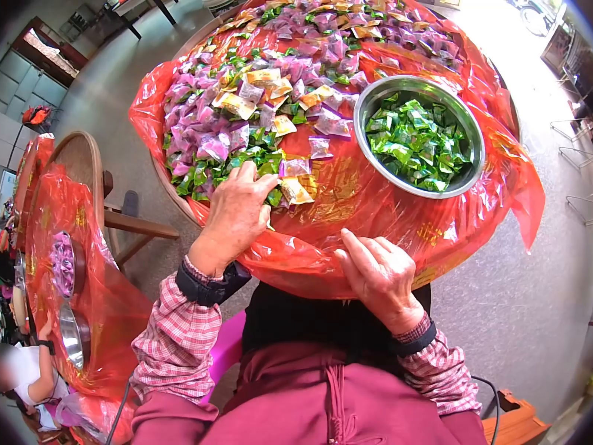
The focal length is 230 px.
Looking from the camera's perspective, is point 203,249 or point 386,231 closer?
point 203,249

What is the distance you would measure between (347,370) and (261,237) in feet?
0.714

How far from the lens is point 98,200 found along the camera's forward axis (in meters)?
0.425

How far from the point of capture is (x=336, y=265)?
273 millimetres

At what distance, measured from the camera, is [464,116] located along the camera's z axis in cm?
26.4

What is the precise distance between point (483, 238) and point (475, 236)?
0.029 m

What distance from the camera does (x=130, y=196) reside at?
1136mm

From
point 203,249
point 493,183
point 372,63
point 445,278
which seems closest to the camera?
point 203,249

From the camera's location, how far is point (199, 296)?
0.221 meters

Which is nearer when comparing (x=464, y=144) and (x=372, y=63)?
(x=464, y=144)

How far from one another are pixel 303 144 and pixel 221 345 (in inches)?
16.89

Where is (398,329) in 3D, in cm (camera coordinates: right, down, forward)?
(13.2, 13.8, 25.0)

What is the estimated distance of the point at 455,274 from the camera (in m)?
0.830

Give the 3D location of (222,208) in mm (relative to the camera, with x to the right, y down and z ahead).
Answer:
(-85, -17, 255)

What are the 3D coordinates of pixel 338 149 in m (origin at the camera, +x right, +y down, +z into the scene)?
(0.068, -0.119, 0.354)

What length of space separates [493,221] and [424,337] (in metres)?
0.206

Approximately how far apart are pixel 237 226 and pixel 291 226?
0.111 meters

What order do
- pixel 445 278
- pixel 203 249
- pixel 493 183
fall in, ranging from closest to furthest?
pixel 203 249 < pixel 493 183 < pixel 445 278

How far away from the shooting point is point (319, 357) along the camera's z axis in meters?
0.294

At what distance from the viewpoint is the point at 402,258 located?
24.4cm

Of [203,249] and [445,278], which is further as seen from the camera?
[445,278]

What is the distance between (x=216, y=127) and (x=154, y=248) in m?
1.001

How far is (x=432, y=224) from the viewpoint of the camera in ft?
0.923
